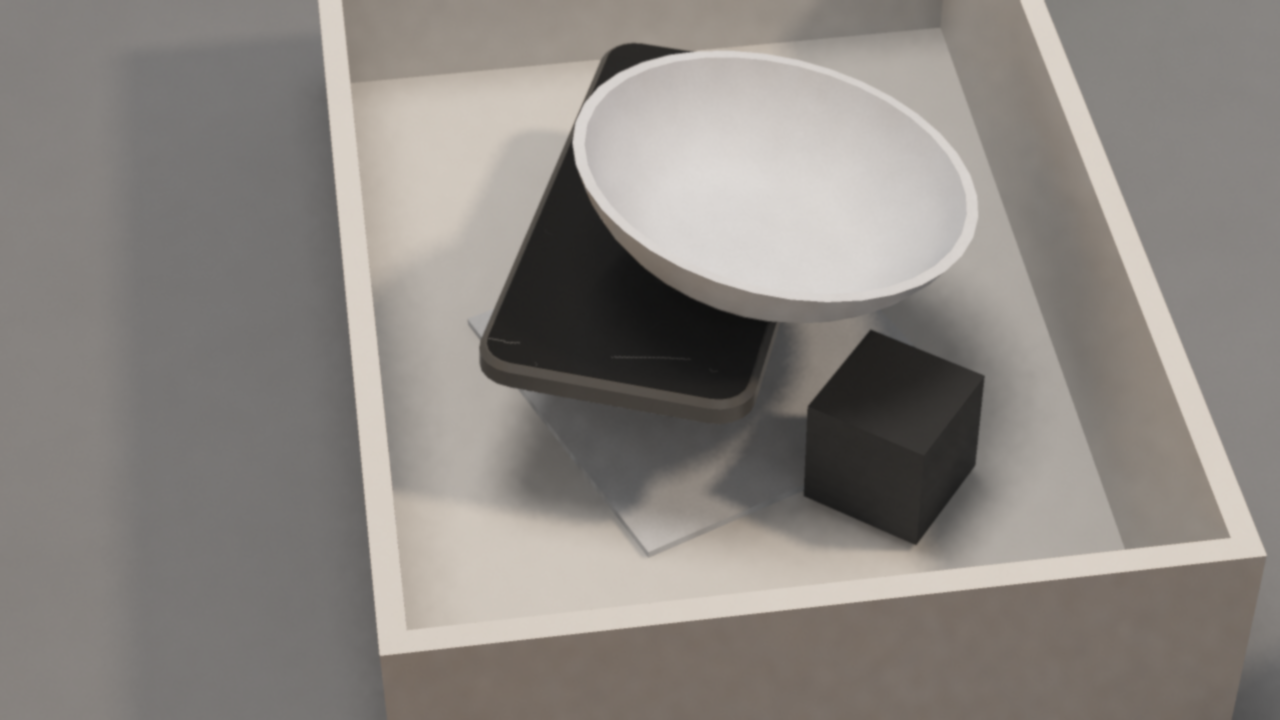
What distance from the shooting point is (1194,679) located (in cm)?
66.1

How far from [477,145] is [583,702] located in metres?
0.26

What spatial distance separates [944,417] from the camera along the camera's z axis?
717 millimetres

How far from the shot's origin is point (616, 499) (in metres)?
0.74

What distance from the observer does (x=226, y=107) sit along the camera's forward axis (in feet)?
2.86

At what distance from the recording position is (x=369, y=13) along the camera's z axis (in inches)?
33.77

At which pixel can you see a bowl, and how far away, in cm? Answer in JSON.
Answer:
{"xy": [773, 185], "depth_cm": 76.8}

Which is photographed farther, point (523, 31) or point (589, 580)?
point (523, 31)

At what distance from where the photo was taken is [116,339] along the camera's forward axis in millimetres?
797

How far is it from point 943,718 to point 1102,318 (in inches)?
5.06

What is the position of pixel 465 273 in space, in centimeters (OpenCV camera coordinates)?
(-5.0, -2.5, 81.1)

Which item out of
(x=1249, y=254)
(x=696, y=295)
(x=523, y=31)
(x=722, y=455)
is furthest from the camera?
(x=523, y=31)

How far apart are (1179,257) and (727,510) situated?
16.9 centimetres

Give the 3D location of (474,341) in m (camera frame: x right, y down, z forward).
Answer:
(-0.047, -0.005, 0.791)

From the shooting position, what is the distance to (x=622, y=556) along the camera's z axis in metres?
0.73

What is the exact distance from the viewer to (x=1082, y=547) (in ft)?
2.40

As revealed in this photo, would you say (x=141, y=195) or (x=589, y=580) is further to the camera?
(x=141, y=195)

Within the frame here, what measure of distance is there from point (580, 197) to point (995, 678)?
0.19m
